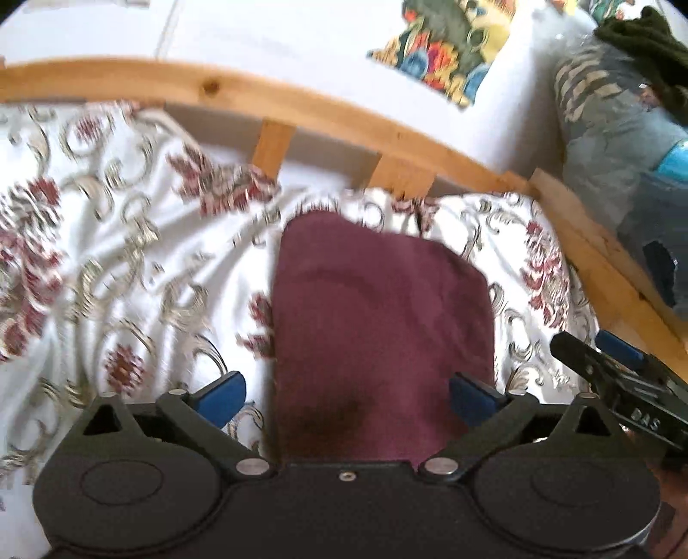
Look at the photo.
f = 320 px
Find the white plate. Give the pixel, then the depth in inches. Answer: This image doesn't seem to have a white plate in it.
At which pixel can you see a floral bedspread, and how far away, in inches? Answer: x=108, y=275, 9 inches
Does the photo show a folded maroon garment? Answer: Yes
